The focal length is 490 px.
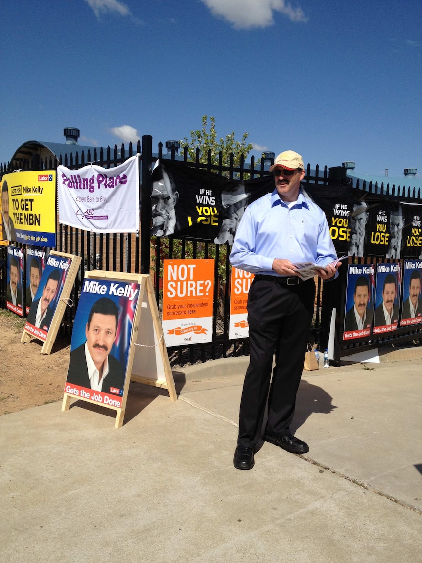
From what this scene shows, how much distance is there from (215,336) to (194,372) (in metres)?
0.74

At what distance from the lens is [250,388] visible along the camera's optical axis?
11.6 ft

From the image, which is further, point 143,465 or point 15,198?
point 15,198

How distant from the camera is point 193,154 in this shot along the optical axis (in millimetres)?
8383

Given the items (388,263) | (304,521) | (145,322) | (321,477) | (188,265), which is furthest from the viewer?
(388,263)

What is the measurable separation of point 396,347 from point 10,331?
595cm

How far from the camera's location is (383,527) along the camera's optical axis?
275cm

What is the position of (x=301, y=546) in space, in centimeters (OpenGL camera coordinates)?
(47, -137, -255)

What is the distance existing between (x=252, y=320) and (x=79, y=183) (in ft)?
11.6

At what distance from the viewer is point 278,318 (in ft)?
11.5

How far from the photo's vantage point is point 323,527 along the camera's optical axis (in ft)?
8.93

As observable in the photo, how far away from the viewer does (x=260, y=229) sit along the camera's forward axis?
356cm

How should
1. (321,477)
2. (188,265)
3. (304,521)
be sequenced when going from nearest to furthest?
(304,521) → (321,477) → (188,265)

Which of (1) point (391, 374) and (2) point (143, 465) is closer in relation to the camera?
(2) point (143, 465)

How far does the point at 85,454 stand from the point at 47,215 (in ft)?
14.8

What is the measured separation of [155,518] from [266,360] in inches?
50.5

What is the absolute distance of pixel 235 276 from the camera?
5934 mm

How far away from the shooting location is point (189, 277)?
549 cm

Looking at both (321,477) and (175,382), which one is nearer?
(321,477)

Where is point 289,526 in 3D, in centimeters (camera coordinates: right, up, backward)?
(43, -135, -272)

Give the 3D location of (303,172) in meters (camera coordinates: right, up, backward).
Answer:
(0.67, 0.79, -3.58)

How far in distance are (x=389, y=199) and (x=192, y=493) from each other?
5.40 metres

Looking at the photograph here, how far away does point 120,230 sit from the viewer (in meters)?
5.48
